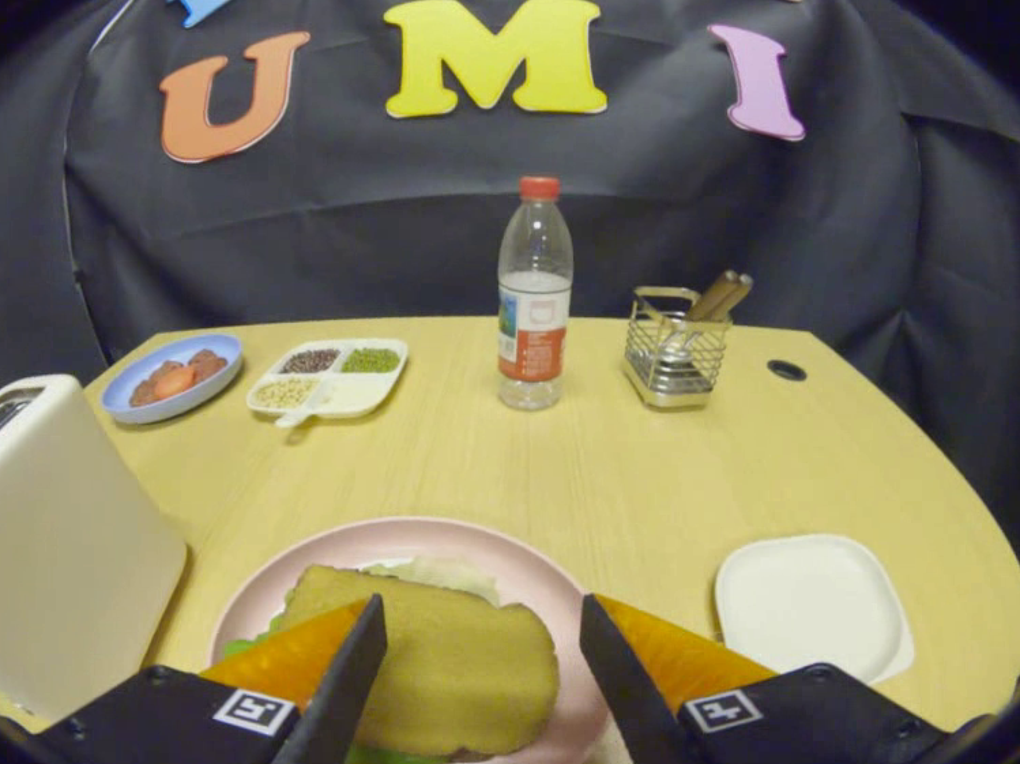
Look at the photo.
Does moving the small white tray at [350, 394] to where the pink plate at [531, 578] is mean moving it farther from the camera or closer to the camera?
Closer.

The plastic bottle at [537, 237] narrower than 4 cm?
No.

Pick the pink plate at [531, 578] as your reference: is the small white tray at [350, 394] to the left or to the right in the frame?
Left.

The pink plate at [531, 578] doesn't move. Which direction in the frame, up or down, does the blue dish at [174, 353] have to travel to reach it?
Down.

In the camera's frame, what displacement brings the small white tray at [350, 394] to where the plastic bottle at [537, 237] is? Give left/right, up/down and forward/back.
17.7 cm right, then 13.9 cm up, then 9.4 cm back.

